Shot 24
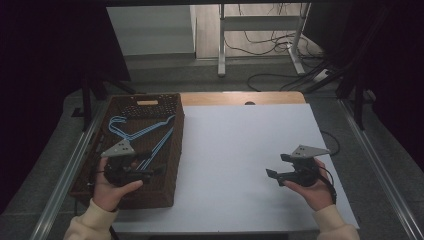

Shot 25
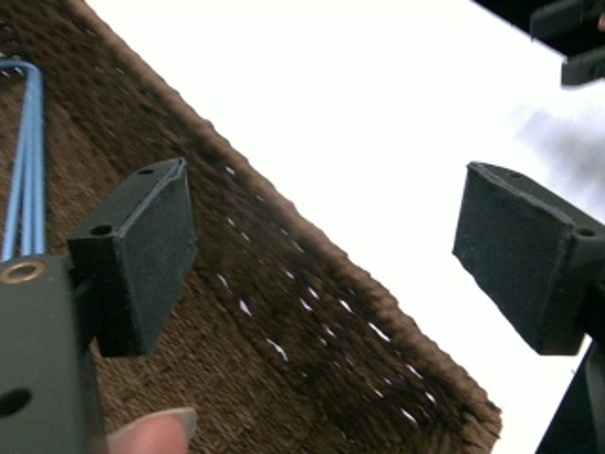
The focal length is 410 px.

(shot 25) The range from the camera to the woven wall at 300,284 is 7 inches.
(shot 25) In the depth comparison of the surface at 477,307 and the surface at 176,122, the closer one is the surface at 176,122.
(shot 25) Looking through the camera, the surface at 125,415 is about 8 inches away.
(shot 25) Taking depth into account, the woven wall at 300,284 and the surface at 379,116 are 10 inches apart.
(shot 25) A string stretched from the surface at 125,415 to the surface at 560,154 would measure 17 inches.
